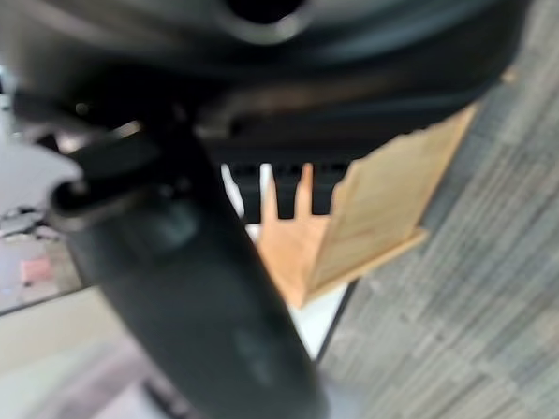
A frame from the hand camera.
is point (x=440, y=363) closer than 14 inches to the camera
Write 1 for yes and 0 for no.
0
How far into the scene is point (x=17, y=416), counting from the camera? Round it. Spell it out.
fifteen inches
Point (x=440, y=363) to point (x=350, y=219), how far? Round it. Spell it out.
twenty-eight inches
Which is nearer to us in this shot, point (x=342, y=359) or point (x=433, y=307)?
point (x=433, y=307)
At what distance from the camera does point (x=350, y=219) appear? Round it. Spell it out.
seventeen inches
Point (x=499, y=149) or point (x=257, y=87): which one is nearer the camera?
point (x=257, y=87)
Next, the distance between point (x=257, y=87) and point (x=499, y=149). Round it. Spell it out.
twenty-nine inches
